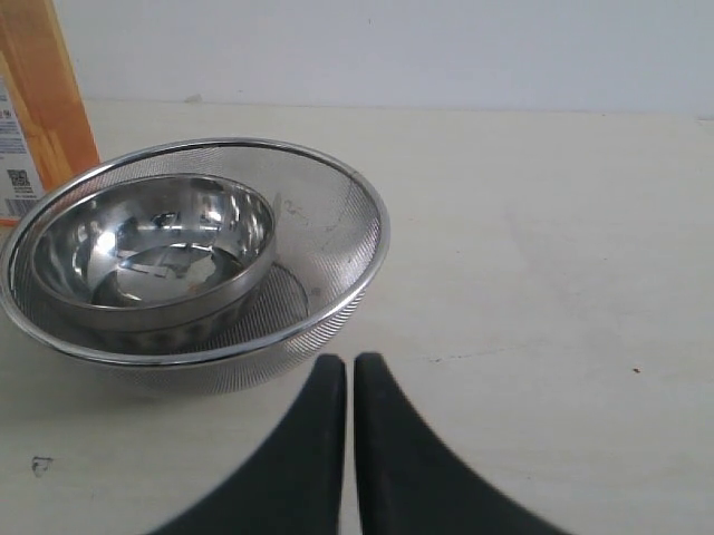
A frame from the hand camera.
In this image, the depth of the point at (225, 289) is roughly 265 millimetres.
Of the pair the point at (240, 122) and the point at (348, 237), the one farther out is the point at (240, 122).
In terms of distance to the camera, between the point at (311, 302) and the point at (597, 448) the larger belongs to the point at (311, 302).
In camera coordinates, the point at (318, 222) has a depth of 360 millimetres.
